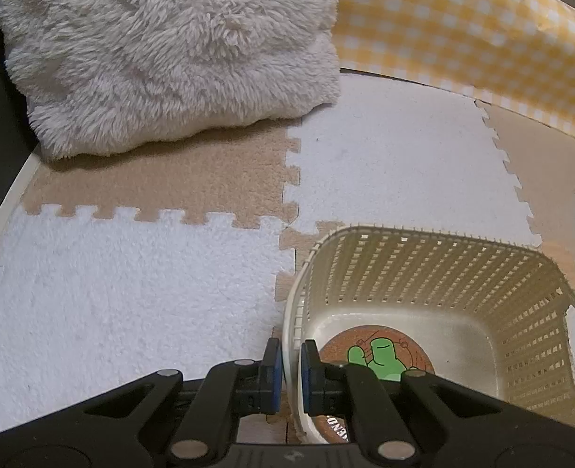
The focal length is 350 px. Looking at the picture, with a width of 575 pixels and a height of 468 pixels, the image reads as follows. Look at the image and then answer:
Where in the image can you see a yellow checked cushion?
(481,20)

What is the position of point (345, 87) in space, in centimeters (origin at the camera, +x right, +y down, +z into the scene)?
(7.8, -20.0, 44.5)

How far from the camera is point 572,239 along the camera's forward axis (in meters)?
0.332

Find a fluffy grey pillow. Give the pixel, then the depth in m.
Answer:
(171, 31), 0.249 m

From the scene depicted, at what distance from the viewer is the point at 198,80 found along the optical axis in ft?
0.947

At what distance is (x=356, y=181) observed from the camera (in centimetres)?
34.4

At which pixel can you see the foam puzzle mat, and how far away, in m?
(115,279), 0.263 m

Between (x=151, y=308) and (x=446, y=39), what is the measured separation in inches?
18.89

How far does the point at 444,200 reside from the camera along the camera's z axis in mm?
341

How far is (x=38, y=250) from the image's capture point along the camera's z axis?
270mm

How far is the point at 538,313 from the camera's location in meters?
0.206

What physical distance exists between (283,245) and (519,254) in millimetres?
186

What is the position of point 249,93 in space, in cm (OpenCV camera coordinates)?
(-3.6, -13.3, 31.4)

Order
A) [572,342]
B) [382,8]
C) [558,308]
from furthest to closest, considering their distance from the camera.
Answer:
[382,8] → [572,342] → [558,308]

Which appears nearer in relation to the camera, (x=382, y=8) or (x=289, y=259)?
(x=289, y=259)

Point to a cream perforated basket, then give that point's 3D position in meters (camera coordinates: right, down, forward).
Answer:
[434, 261], at (0.098, 0.017, 0.219)

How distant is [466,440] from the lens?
0.052 m

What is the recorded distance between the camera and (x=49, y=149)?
0.296 metres

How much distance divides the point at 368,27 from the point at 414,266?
0.350 metres

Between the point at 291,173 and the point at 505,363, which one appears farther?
the point at 291,173

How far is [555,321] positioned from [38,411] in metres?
0.388
